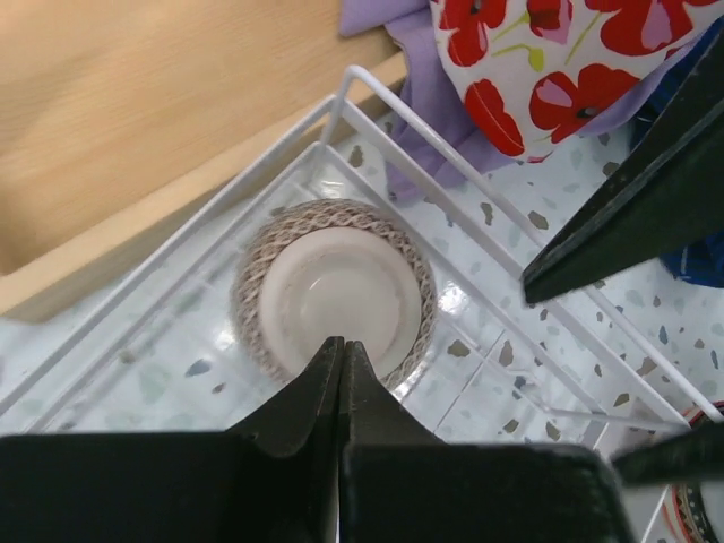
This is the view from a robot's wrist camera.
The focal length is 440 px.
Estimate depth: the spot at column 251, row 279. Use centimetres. From the viewpoint of this photo, the spot at column 251, row 279 is 20.0 centimeters away.
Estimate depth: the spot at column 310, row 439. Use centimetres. From the viewpoint of this photo, the spot at column 310, row 439 is 7.0 centimeters away.
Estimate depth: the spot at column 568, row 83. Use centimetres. From the viewpoint of this photo, the spot at column 568, row 83 is 23.1 centimeters away.
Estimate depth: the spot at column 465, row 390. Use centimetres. From the viewpoint of this photo, the spot at column 465, row 390 is 32.3 centimeters away.
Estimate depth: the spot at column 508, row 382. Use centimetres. From the viewpoint of this photo, the spot at column 508, row 382 is 33.2 centimeters away.
